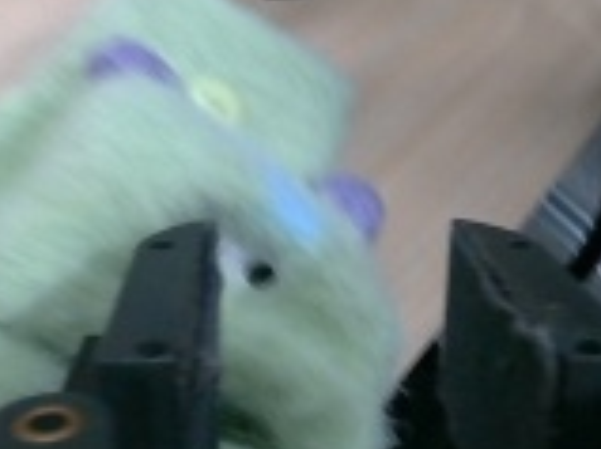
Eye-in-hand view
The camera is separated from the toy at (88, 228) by 9.7 centimetres.
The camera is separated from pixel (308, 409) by 10.1 centimetres.
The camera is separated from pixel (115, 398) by 6.9 centimetres.
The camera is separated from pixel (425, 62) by 25.1 centimetres.
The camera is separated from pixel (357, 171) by 21.3 centimetres.
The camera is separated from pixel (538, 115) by 26.0 centimetres.
